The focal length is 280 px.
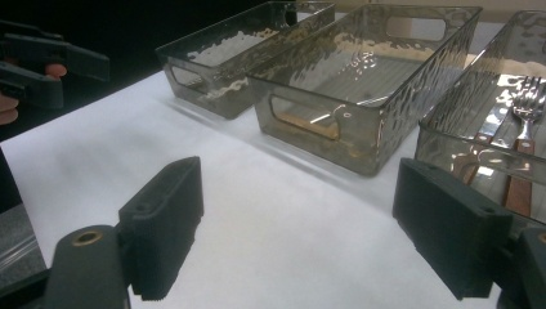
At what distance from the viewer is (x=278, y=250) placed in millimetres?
220

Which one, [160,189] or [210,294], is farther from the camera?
[210,294]

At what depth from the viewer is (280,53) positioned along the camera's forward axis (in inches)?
12.82

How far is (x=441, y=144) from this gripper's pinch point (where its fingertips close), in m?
0.124

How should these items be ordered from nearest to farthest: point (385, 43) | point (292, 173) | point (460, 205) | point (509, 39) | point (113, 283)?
point (113, 283) < point (460, 205) < point (292, 173) < point (509, 39) < point (385, 43)

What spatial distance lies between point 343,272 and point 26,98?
0.889ft

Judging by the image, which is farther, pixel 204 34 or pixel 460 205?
pixel 204 34

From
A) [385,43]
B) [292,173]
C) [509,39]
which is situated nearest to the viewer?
[292,173]

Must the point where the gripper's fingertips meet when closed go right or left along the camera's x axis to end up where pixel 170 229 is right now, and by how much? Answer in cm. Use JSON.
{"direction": "left", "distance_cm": 3.4}

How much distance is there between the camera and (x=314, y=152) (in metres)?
0.293

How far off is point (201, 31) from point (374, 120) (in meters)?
0.356

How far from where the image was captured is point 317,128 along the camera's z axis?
0.271 meters

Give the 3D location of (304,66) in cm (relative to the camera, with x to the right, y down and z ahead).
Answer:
(4.2, -11.6, 36.7)

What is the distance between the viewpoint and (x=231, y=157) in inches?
12.45

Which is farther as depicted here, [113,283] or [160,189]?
[160,189]

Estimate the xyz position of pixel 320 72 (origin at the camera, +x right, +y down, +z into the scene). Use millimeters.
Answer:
(67, -116, 397)

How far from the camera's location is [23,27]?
26.7cm

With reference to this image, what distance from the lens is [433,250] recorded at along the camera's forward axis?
0.079m

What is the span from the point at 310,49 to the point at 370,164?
0.190 m

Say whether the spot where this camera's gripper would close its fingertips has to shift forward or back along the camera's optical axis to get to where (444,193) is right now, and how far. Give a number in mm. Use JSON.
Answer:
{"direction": "back", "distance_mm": 38}

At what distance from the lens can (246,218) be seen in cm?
24.9

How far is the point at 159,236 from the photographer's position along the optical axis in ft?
0.210

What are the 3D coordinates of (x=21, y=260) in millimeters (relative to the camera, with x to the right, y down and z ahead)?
(-1017, 429, 1127)

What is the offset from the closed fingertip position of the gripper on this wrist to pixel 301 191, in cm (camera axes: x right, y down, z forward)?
(1.9, 2.7, 14.9)

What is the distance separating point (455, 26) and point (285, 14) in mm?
302

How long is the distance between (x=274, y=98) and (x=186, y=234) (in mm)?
231
